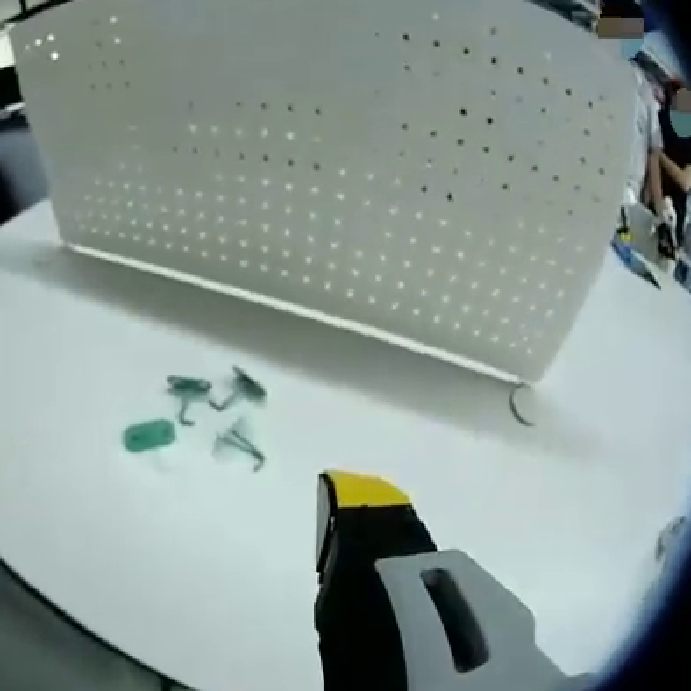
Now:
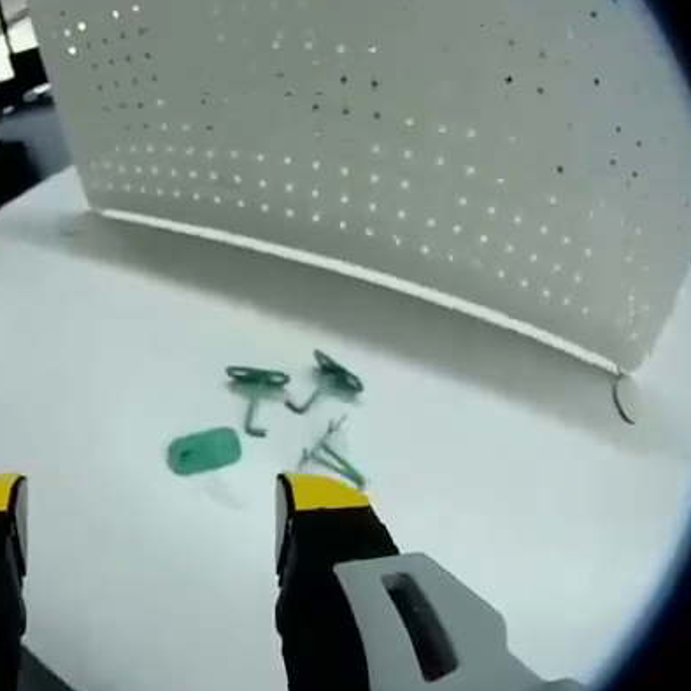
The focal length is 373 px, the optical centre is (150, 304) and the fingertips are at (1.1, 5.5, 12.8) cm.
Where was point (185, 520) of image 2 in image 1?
[131, 487]
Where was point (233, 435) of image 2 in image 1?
[170, 425]
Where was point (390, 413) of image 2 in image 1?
[288, 411]
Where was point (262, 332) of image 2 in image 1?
[194, 351]
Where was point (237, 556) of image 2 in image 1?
[170, 516]
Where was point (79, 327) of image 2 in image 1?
[55, 345]
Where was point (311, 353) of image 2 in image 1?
[229, 367]
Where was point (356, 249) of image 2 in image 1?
[293, 291]
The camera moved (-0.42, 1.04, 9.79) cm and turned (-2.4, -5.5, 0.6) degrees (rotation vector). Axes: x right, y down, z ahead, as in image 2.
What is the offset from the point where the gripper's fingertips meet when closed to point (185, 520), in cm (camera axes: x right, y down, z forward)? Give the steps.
Same point in image 1: (131, 487)
Lens distortion: too large to triangulate
Depth by eye ≈ 18.6 cm
Right of the camera ≈ 2.0 cm
Down from the camera ≈ 12.3 cm
From the fingertips = (right, down, depth) − fingertips = (2.0, 12.3, 18.6) − (1.1, 5.5, 12.8) = (0.9, 6.8, 5.8) cm
Would closing now pinch that exact spot? no
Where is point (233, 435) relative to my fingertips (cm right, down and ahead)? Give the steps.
Same point in image 1: (170, 425)
Lens distortion: too large to triangulate
Depth by eye ≈ 21.5 cm
Right of the camera ≈ 5.1 cm
Down from the camera ≈ 8.1 cm
From the fingertips = (right, down, depth) − fingertips = (5.1, 8.1, 21.5) − (1.1, 5.5, 12.8) = (4.0, 2.6, 8.7) cm
Would closing now pinch that exact spot? no
